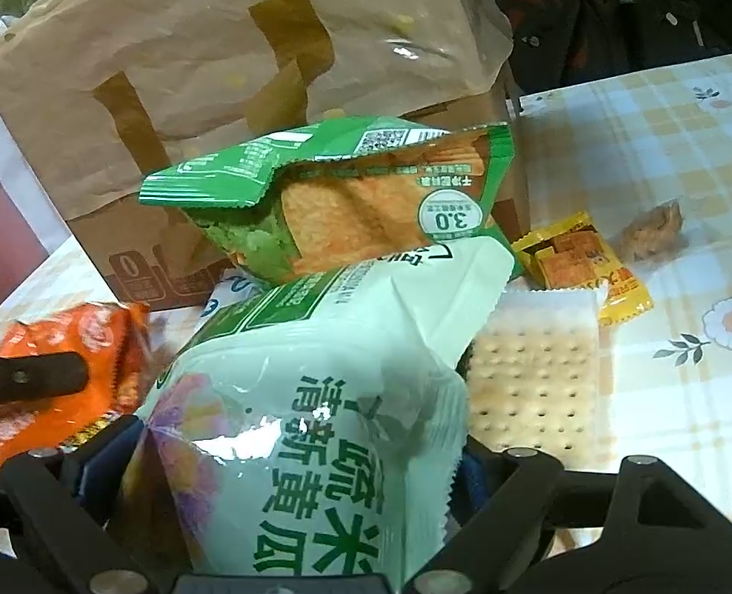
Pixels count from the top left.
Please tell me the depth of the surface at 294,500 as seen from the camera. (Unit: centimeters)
Looking through the camera, the surface at 294,500 is about 9.2 cm away.
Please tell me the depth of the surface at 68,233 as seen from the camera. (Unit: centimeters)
Looking through the camera, the surface at 68,233 is about 70.6 cm away.
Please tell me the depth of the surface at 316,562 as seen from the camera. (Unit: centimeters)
Looking through the camera, the surface at 316,562 is about 8.8 cm away.
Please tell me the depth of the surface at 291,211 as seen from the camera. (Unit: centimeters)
Looking through the camera, the surface at 291,211 is about 16.9 cm away.
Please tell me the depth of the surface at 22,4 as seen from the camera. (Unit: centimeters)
Looking through the camera, the surface at 22,4 is about 61.8 cm away.
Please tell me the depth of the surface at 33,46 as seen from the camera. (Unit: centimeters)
Looking through the camera, the surface at 33,46 is about 24.9 cm away.
